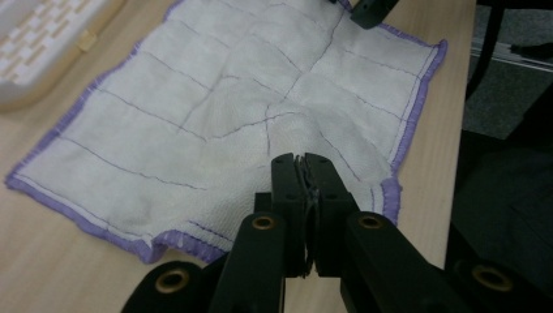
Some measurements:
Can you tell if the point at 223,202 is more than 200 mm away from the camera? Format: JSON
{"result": false}
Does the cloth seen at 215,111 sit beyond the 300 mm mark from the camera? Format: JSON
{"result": false}
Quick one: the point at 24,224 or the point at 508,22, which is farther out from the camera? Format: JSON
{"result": "point at 508,22"}
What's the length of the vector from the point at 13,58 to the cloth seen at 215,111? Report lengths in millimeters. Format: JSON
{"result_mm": 174}
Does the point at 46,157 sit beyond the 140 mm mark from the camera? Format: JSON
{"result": true}
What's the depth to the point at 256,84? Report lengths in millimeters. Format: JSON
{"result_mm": 206}
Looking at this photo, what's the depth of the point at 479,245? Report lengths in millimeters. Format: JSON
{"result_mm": 225}
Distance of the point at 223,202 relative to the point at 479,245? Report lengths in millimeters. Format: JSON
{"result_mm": 214}
